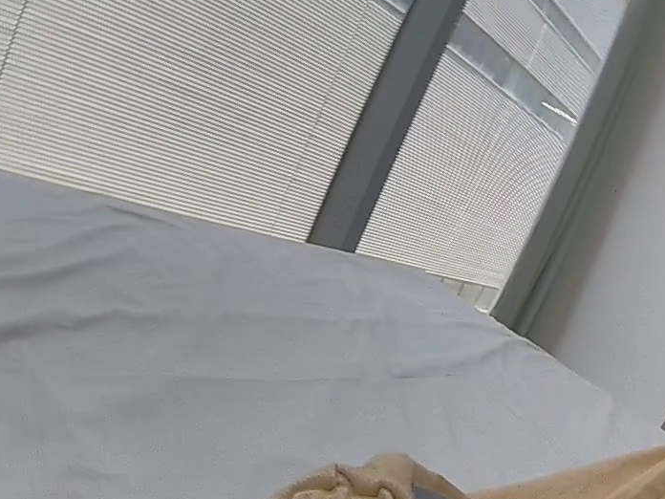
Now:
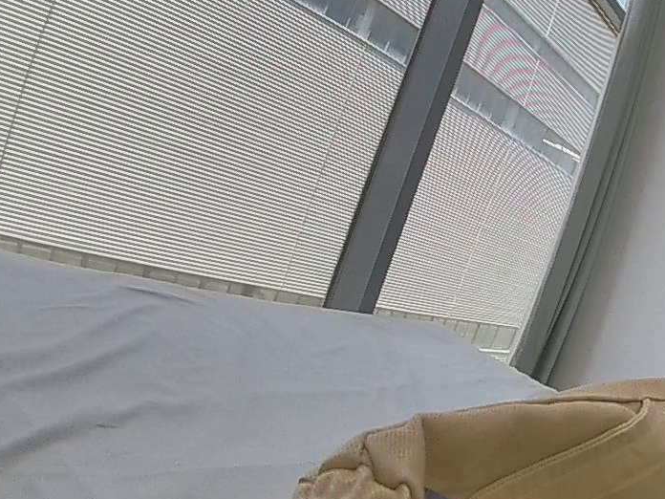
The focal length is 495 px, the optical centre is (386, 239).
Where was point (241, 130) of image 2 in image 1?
[234, 63]
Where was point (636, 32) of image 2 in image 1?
[644, 0]
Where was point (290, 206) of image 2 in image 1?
[280, 145]
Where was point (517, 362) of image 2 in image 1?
[496, 313]
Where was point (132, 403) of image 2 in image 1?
[100, 314]
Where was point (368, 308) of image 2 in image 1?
[348, 250]
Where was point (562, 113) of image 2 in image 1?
[563, 77]
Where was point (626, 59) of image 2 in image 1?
[631, 27]
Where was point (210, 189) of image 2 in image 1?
[199, 121]
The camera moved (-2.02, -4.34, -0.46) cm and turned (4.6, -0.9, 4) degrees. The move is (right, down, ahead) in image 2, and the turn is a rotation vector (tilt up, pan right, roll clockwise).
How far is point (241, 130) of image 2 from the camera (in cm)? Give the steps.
Match in image 1: (234, 63)
Lens distortion: too large to triangulate
Depth ≈ 127.2 cm
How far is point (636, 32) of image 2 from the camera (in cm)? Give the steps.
Match in image 1: (644, 0)
Lens distortion: too large to triangulate
Depth ≈ 207.1 cm
